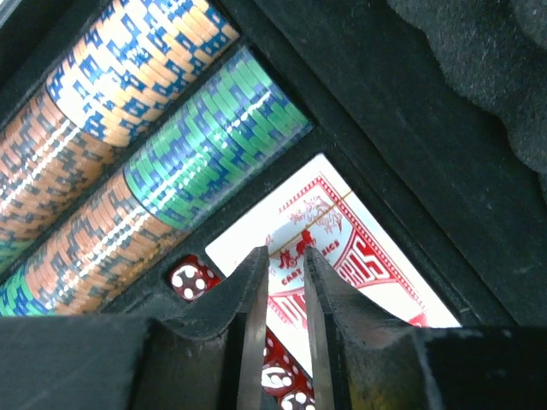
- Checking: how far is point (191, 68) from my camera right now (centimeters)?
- 14.0 centimeters.
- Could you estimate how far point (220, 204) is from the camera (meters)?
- 0.151 meters.
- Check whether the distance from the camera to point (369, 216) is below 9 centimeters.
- Nope.
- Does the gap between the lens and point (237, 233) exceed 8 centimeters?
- Yep.
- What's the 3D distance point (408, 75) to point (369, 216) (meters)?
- 0.054 meters.
